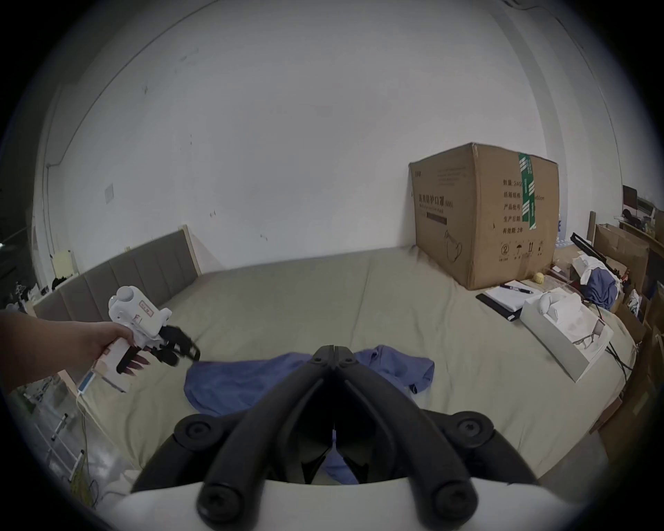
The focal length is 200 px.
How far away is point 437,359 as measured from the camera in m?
0.359

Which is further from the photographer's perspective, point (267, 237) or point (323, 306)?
point (267, 237)

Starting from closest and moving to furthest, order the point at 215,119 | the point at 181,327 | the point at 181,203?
the point at 181,327
the point at 215,119
the point at 181,203

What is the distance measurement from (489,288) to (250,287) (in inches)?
39.54

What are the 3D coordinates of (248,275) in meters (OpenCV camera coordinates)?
(-0.468, 0.051, 1.044)

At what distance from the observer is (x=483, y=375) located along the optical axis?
0.919ft

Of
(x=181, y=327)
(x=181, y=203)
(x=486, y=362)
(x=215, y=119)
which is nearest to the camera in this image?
(x=486, y=362)

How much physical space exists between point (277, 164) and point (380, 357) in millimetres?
1082

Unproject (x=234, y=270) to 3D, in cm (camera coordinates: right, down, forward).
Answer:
(-63.0, 2.7, 117.5)

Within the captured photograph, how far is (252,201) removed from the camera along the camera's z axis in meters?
1.081

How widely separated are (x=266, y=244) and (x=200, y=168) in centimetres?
69.8

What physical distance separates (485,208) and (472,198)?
0.053 m

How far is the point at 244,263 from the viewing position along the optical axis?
122.3 cm

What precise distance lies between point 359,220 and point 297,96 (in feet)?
2.778

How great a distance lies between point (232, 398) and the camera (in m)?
0.296

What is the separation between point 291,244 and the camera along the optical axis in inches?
46.19

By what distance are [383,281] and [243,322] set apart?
0.530 meters

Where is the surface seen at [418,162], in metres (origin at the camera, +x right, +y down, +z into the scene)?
(0.449, -0.529, 0.860)

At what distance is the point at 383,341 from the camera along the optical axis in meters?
0.443

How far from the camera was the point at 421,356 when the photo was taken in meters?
0.375

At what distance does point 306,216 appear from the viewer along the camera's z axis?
111.2 centimetres

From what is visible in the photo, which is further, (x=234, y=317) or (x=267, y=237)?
(x=267, y=237)

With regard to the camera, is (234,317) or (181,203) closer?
(234,317)
